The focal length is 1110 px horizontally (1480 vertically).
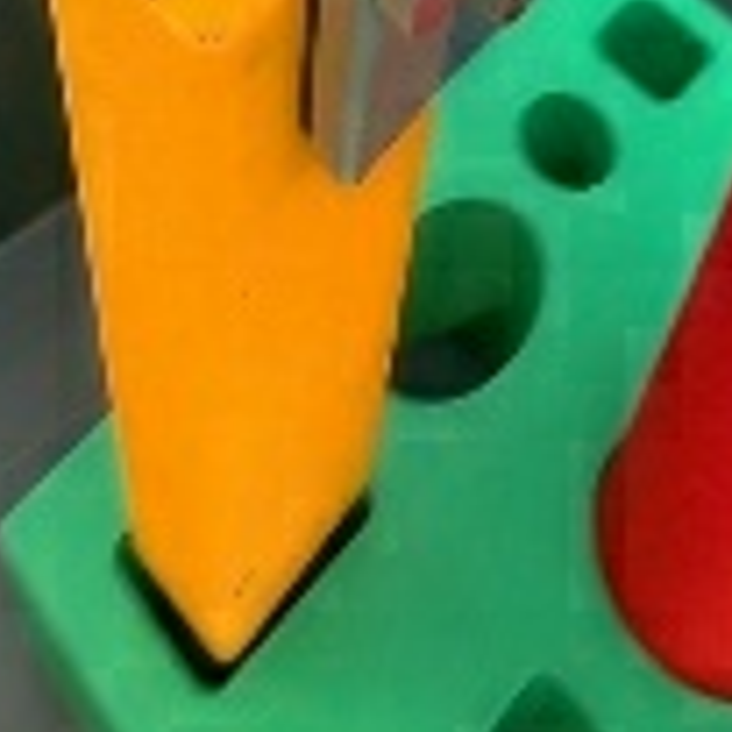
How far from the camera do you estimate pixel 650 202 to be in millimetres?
303

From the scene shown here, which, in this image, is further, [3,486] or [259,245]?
[3,486]

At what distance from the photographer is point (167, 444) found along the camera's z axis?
193mm

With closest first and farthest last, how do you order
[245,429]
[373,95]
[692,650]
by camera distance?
1. [373,95]
2. [245,429]
3. [692,650]

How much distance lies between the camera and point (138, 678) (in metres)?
0.237

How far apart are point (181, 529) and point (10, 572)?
2.21 inches

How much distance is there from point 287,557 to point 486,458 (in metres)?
0.053

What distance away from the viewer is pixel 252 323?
0.542ft

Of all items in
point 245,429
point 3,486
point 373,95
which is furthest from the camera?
point 3,486

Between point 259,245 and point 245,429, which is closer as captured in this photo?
point 259,245

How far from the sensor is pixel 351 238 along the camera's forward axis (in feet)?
0.581

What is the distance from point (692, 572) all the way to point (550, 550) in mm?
37

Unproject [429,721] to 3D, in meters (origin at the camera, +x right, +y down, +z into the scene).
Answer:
(0.012, 0.055, 0.241)

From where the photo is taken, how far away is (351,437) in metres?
0.233

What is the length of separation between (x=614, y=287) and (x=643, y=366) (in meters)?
0.018

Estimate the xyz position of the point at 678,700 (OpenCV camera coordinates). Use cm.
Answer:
(6.4, 5.2, 24.9)

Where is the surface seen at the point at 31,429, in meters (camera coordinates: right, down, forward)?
(-0.096, 0.014, 0.311)

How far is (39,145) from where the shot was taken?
0.331m

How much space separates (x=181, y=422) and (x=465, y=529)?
0.306 ft

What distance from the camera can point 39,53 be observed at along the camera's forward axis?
12.50 inches

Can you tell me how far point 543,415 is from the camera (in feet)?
0.898

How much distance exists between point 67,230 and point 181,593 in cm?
13.6
